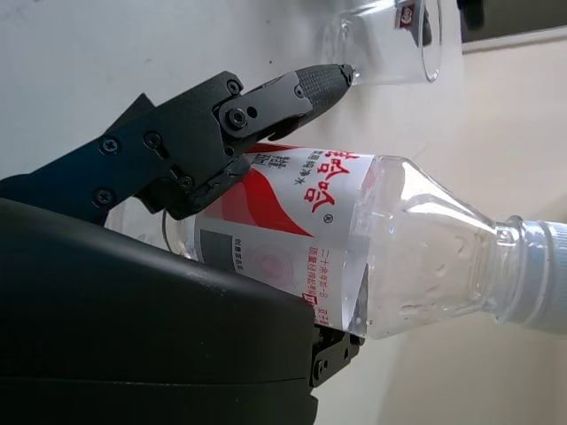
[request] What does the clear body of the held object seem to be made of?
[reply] It seems to be made of thin, transparent plastic.
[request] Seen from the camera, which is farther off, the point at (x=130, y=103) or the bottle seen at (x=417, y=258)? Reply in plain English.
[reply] The point at (x=130, y=103) is the more distant one.
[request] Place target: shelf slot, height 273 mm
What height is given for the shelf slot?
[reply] 273 mm
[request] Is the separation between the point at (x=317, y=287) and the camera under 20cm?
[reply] yes
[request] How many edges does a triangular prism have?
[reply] A triangular prism has nine edges.
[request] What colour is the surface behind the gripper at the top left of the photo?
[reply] Light grey
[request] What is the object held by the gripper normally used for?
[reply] It is normally used for holding drinking water.
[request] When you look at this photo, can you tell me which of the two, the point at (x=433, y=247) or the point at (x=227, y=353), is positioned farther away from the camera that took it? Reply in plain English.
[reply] My answer is the point at (x=433, y=247).
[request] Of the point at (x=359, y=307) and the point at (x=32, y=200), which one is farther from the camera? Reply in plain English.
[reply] The point at (x=359, y=307), it's more distant.
